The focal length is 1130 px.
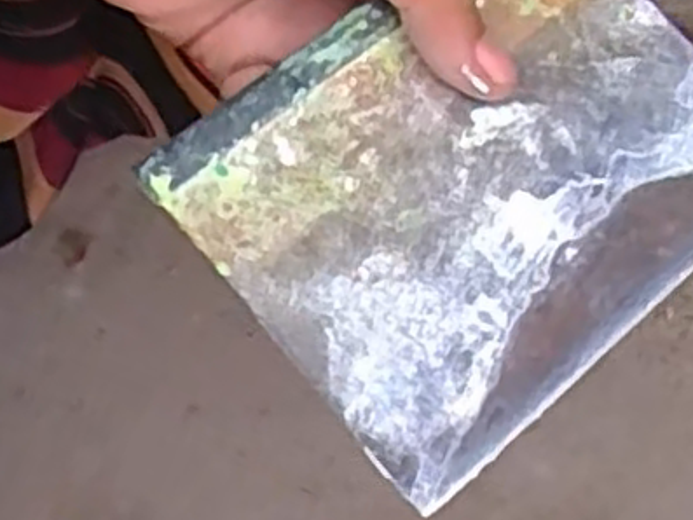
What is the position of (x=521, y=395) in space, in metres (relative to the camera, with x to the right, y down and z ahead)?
(0.035, 0.027, 0.226)

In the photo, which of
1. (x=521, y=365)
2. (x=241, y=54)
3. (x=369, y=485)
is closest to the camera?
(x=521, y=365)

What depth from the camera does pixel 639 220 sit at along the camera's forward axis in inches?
9.51

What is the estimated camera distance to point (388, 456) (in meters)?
0.22

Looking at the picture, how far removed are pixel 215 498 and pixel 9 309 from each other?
15.5 cm

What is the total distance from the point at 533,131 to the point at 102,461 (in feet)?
1.33

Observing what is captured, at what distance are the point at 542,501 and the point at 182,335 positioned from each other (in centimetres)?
20.3

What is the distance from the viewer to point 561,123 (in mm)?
246

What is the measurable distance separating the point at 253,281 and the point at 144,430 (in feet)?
1.27

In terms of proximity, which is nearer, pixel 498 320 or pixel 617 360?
pixel 498 320

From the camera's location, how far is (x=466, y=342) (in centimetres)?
22.9

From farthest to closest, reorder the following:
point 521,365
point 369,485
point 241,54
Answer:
point 369,485, point 241,54, point 521,365

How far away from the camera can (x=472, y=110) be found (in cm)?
24.3

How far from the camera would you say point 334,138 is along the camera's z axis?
237 mm

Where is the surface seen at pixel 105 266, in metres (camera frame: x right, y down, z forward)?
(-0.132, 0.003, 0.622)

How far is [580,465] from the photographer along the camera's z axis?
1.872 ft

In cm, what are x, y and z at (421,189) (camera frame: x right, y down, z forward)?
(1.6, -1.5, 23.7)

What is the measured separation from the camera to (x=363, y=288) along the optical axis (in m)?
0.23

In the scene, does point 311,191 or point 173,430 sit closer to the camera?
point 311,191

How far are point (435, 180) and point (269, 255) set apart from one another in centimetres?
3.9

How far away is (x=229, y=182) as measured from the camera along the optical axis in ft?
0.76

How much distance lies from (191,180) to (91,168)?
1.363 feet

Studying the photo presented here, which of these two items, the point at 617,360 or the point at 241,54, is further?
the point at 617,360
